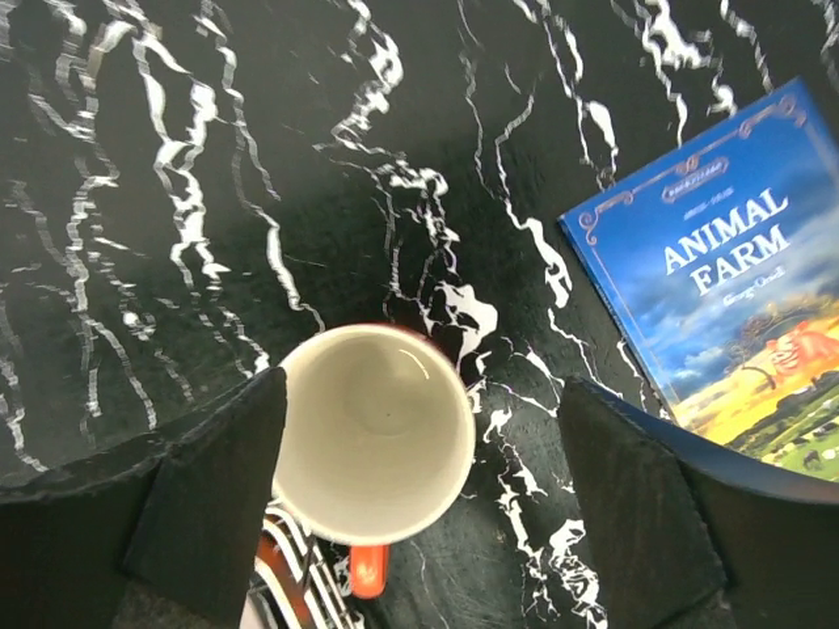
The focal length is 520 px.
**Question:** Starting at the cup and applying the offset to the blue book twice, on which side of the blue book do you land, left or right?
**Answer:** right

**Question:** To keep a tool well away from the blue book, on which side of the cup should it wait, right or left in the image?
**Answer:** left

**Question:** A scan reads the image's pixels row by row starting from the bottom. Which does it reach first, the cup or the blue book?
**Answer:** the cup

